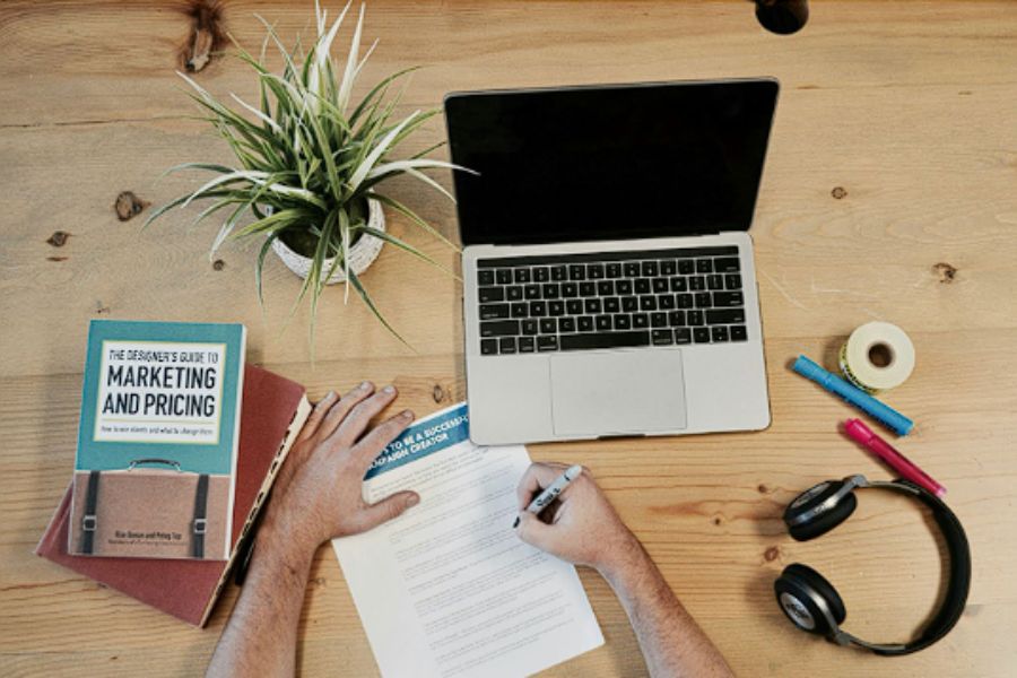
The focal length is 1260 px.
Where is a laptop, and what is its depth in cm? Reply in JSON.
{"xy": [610, 258], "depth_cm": 127.9}
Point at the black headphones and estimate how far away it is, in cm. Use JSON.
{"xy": [825, 598], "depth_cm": 117.1}
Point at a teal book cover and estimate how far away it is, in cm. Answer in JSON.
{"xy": [158, 440], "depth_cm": 119.2}
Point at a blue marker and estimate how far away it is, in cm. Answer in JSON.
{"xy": [854, 397], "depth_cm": 125.8}
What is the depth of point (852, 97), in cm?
135.8
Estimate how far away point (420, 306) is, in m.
1.309
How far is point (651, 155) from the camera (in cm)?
122.2
